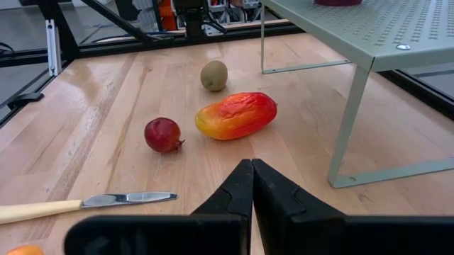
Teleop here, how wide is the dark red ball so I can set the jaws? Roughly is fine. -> 5 cm
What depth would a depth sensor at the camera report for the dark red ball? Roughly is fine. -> 30 cm
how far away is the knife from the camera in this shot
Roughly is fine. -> 26 cm
